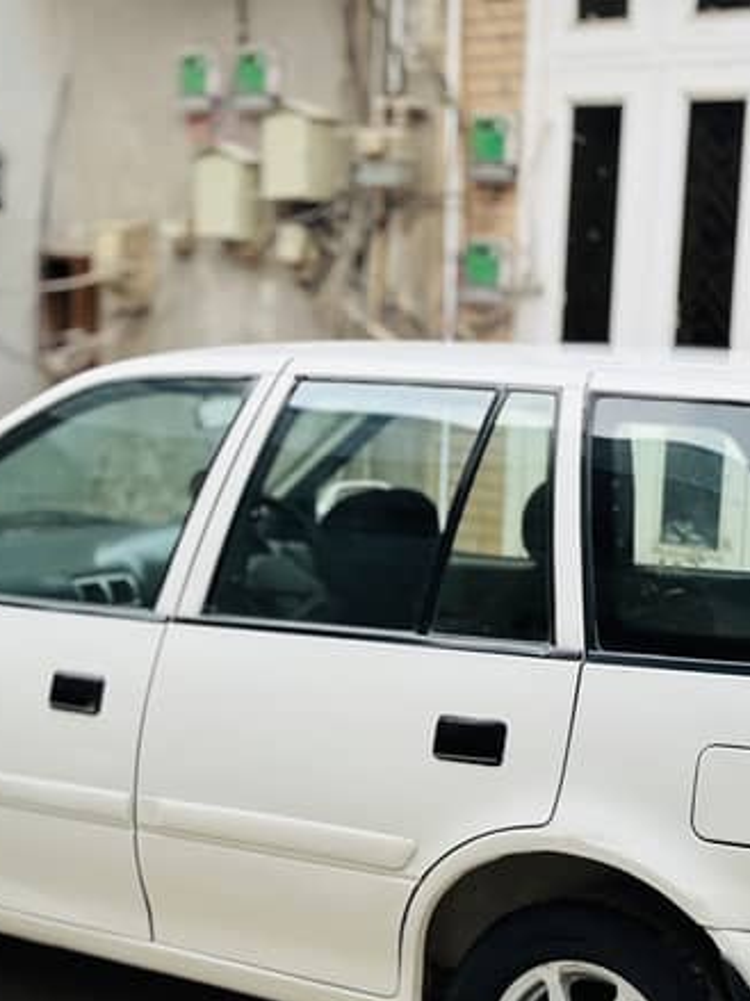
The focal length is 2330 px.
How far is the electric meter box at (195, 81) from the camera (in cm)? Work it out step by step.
Edge pixels: (197, 48), (197, 114)
Physical size: about 31.4 cm
Size in the image = 114 - 48 = 66 px
Depth = focal length * physical size / size in the image = 2330 * 31.4 / 66 = 1108.5 cm
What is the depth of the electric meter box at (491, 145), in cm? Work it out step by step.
Edge pixels: (491, 114), (491, 185)
Physical size: about 30.7 cm
Size in the image = 185 - 114 = 71 px
Depth = focal length * physical size / size in the image = 2330 * 30.7 / 71 = 1007.5 cm
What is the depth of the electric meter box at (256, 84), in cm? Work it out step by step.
Edge pixels: (254, 45), (254, 114)
Physical size: about 32.0 cm
Size in the image = 114 - 45 = 69 px
Depth = focal length * physical size / size in the image = 2330 * 32.0 / 69 = 1080.6 cm
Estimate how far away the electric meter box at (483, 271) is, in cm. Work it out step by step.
Edge pixels: (482, 238), (482, 303)
Physical size: about 28.4 cm
Size in the image = 303 - 238 = 65 px
Depth = focal length * physical size / size in the image = 2330 * 28.4 / 65 = 1018.0 cm
